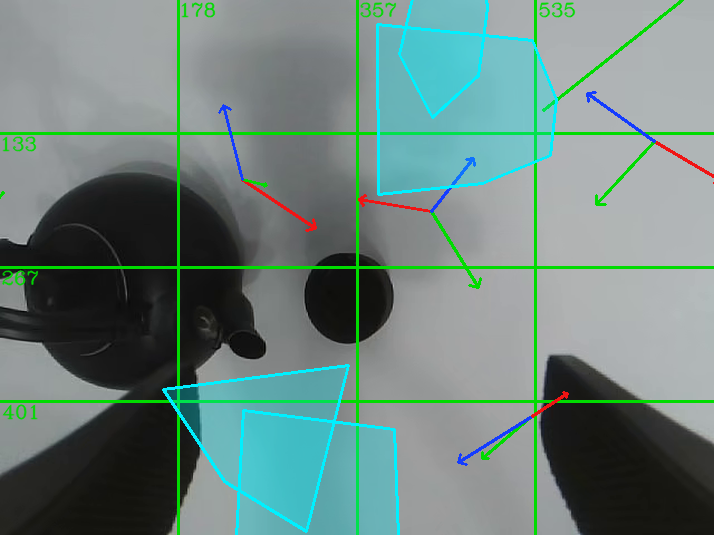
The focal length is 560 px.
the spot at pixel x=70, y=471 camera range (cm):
7.7
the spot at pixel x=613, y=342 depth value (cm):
27.8
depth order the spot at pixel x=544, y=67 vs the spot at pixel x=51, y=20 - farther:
spot at pixel x=51, y=20
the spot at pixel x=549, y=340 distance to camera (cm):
28.8
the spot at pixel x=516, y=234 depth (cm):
29.4
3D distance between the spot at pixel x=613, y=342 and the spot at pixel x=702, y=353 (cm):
3.8
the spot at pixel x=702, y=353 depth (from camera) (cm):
26.5
